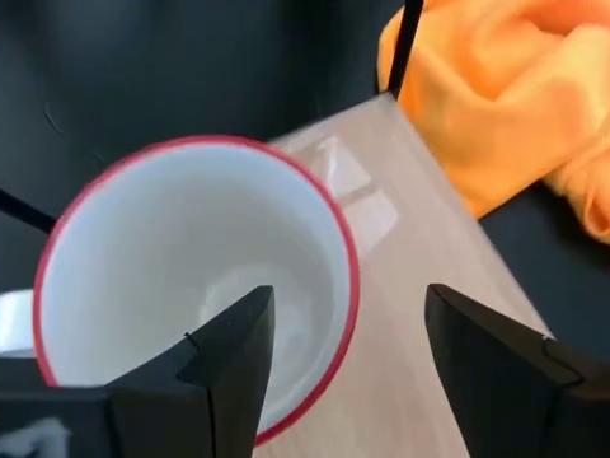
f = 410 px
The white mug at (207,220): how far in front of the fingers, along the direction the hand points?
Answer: 3.5 centimetres
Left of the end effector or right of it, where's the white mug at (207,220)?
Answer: Left
